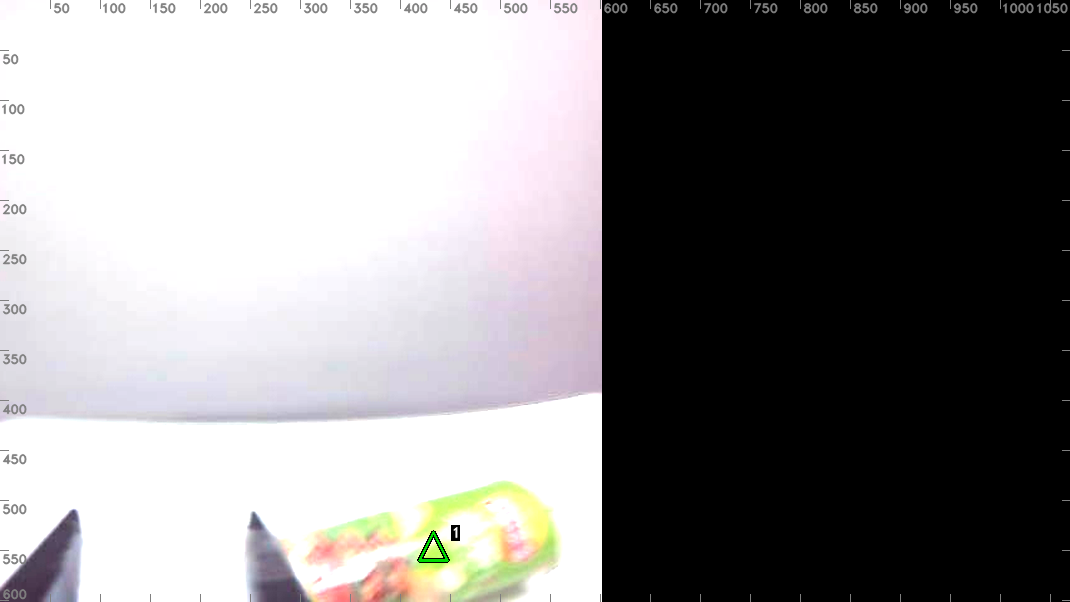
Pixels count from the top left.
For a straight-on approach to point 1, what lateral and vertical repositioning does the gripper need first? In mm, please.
Right by 137 millimeters and down by 214 millimeters
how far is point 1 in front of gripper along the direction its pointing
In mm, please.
166 millimeters
